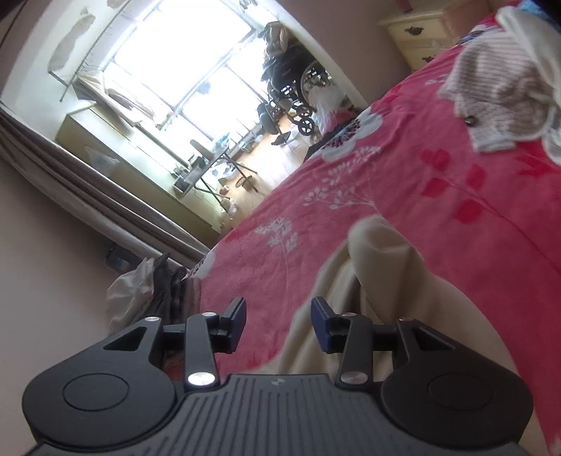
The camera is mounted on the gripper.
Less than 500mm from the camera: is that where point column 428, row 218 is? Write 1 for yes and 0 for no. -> 1
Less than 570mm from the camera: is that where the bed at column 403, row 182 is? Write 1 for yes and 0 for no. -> 1
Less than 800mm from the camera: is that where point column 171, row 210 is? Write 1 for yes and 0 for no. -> 0
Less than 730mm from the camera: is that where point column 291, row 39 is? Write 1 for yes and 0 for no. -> 0
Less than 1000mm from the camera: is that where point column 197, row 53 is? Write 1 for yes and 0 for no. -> 0
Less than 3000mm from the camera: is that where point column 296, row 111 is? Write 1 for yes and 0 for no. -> 1
